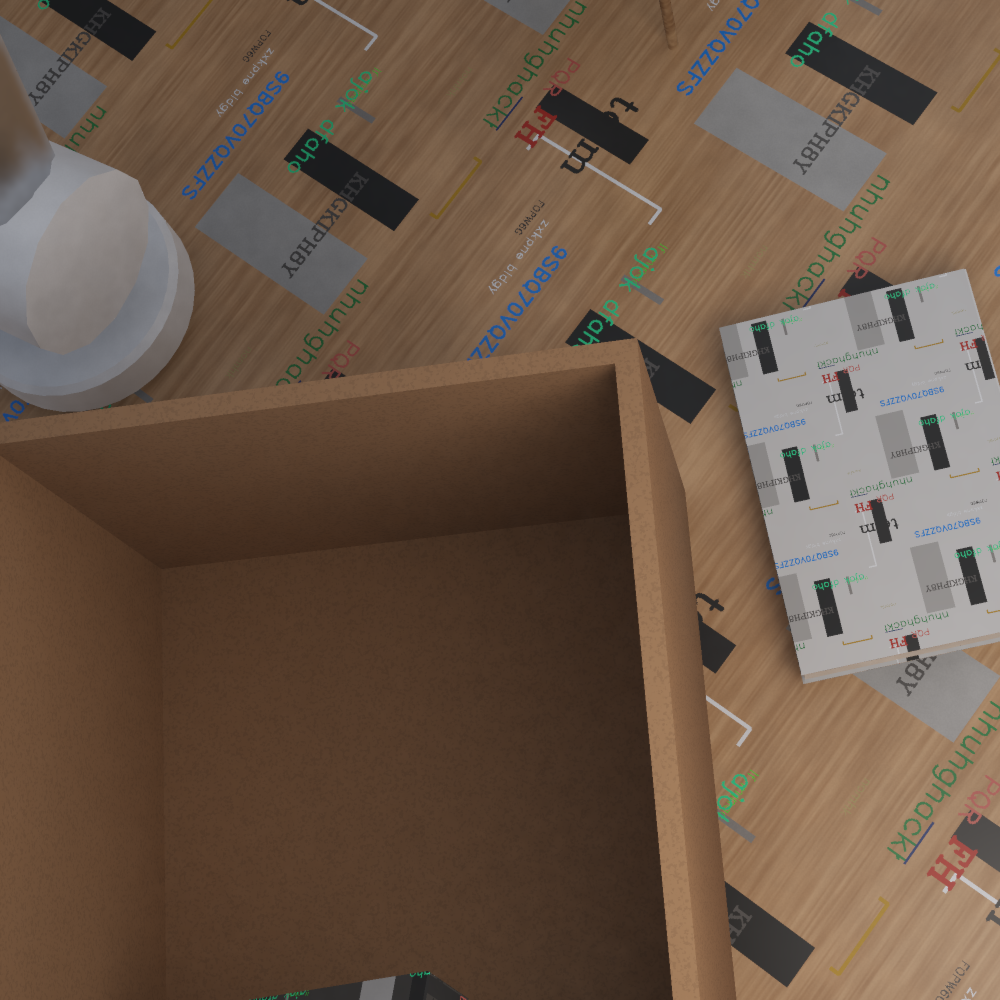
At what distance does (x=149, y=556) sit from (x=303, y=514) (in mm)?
105

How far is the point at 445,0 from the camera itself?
43.29 inches

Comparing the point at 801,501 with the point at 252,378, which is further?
the point at 252,378

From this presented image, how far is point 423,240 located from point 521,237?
0.185ft

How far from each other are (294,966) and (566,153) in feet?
1.54

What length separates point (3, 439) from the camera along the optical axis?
0.82 meters

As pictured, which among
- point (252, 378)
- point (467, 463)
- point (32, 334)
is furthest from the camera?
point (252, 378)

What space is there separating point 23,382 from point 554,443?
1.112 feet

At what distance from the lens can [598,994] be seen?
917 mm

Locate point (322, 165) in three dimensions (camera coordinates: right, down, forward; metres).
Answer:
(-0.103, -0.194, 1.083)

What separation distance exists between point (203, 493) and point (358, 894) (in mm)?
222

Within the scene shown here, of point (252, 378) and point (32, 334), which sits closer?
point (32, 334)

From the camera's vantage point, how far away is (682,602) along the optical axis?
0.86 m

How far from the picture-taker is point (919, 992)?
893mm

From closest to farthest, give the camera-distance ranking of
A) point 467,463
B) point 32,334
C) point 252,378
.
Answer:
point 467,463 < point 32,334 < point 252,378

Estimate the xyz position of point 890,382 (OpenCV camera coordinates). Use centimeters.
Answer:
(20.1, -6.0, 95.8)

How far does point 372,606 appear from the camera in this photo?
99.7 cm

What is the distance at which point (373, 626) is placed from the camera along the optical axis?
0.99 m

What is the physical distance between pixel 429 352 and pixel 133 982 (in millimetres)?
369

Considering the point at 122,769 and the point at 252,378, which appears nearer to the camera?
the point at 122,769

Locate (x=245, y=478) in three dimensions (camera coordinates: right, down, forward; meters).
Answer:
(-0.121, -0.010, 0.888)

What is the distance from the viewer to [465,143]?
42.11 inches

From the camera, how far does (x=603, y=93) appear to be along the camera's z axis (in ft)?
3.49
